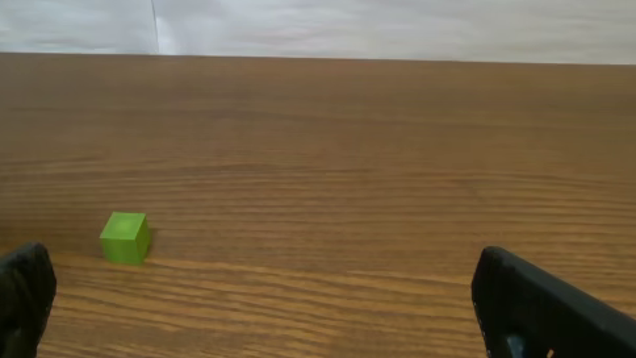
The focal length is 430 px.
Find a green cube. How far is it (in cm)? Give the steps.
Location: (126, 237)
Edge pixels: (100, 237), (150, 239)
Size in the image = sqrt((150 - 100)^2 + (239 - 237)^2) = 50 px
Real size: about 3.6 cm
Distance from the camera = focal length * real size / size in the image = 430 * 3.6 / 50 = 31.0 cm
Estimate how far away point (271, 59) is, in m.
0.625
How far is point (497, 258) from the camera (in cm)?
9.0
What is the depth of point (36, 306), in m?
0.091
